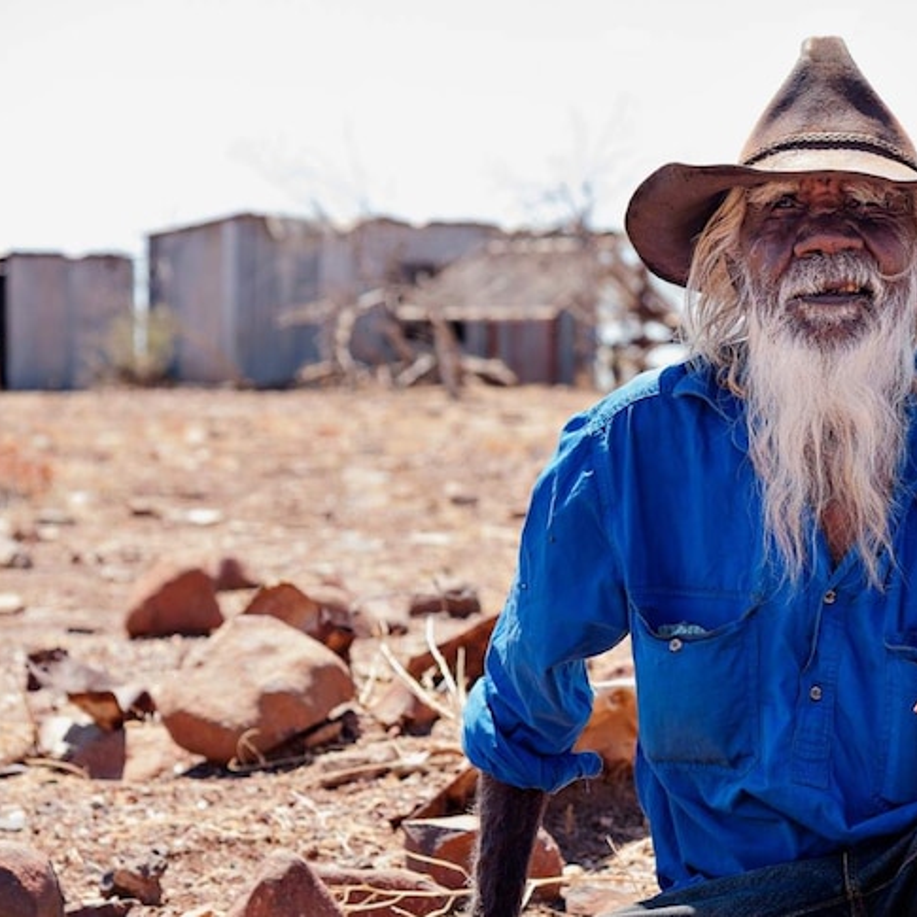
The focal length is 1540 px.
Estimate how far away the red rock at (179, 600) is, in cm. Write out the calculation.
Opposite edges: (123, 615), (223, 615)
Actual size ≈ 34.8 cm
Size in the image = 223 − 123 = 100 px
Distance from the camera = focal length × actual size ÷ size in the image = 1540 × 34.8 ÷ 100 = 535.9 cm
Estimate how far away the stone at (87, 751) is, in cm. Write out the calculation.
Opposite edges: (38, 733), (126, 757)
Actual size ≈ 22.8 cm
Size in the image = √((126 − 38)² + (757 − 733)²) = 91 px
Distance from the camera = focal length × actual size ÷ size in the image = 1540 × 22.8 ÷ 91 = 385.8 cm
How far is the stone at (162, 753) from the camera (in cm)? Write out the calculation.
Opposite edges: (124, 761), (202, 761)
Actual size ≈ 19.3 cm
Size in the image = 202 − 124 = 78 px
Distance from the camera = focal length × actual size ÷ size in the image = 1540 × 19.3 ÷ 78 = 381.1 cm
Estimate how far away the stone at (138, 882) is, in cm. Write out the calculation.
Opposite edges: (101, 877), (164, 877)
Actual size ≈ 11.9 cm
Size in the image = 164 − 101 = 63 px
Distance from the camera = focal length × actual size ÷ size in the image = 1540 × 11.9 ÷ 63 = 290.9 cm
